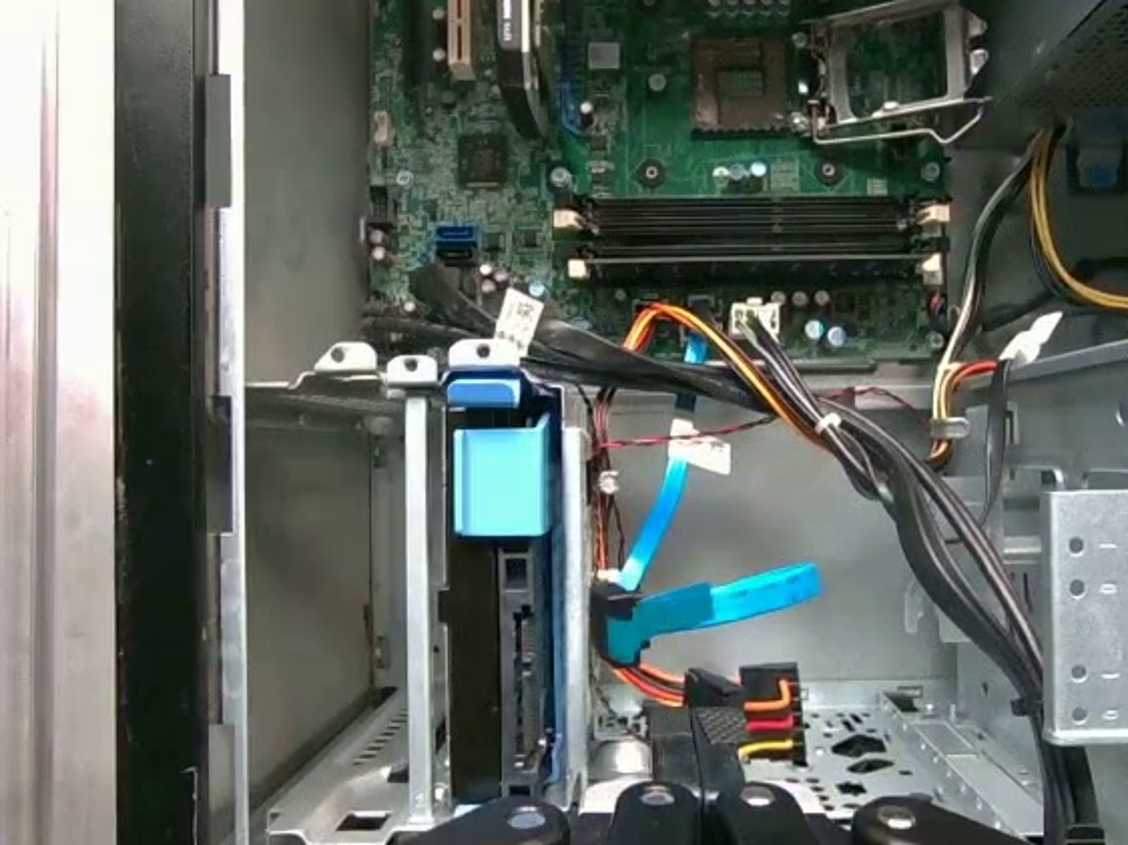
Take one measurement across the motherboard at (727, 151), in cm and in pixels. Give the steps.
True size: about 24.1 cm
Edges: (371, 144), (943, 156)
Apparent size = sqrt((943 - 371)^2 + (156 - 144)^2) = 572 px
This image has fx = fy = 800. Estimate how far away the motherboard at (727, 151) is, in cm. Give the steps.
Depth = focal length * true size / apparent size = 800 * 24.1 / 572 = 33.7 cm
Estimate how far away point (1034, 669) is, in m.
0.219
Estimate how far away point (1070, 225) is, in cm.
34.4
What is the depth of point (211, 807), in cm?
18.1
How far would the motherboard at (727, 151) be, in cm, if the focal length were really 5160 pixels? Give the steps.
Depth = focal length * true size / apparent size = 5160 * 24.1 / 572 = 217.4 cm
